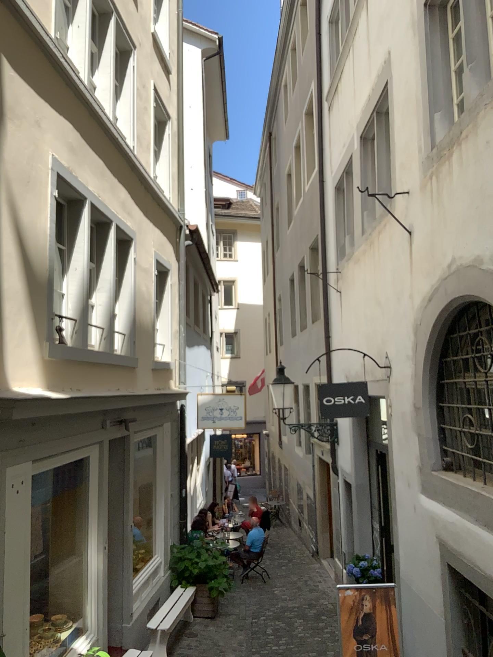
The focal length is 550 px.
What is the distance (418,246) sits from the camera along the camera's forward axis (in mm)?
4945

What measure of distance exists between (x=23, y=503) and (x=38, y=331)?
1.33 m

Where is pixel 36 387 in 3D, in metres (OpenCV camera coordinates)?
(-1.68, 0.48, 4.38)

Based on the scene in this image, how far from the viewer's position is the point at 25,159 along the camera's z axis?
14.4 feet

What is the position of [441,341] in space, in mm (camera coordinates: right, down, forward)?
(1683, 128, 4785)

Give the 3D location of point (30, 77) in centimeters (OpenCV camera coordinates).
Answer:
(-189, -218, 482)

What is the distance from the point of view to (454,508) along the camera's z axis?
4527 mm

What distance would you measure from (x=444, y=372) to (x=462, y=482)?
93 cm

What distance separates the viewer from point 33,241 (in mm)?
4434

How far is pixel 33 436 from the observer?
171 inches

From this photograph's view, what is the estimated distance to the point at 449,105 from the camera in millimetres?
4379

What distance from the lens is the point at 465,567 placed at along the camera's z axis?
448cm

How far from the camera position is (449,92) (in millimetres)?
4402

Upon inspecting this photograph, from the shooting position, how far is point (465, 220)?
162 inches
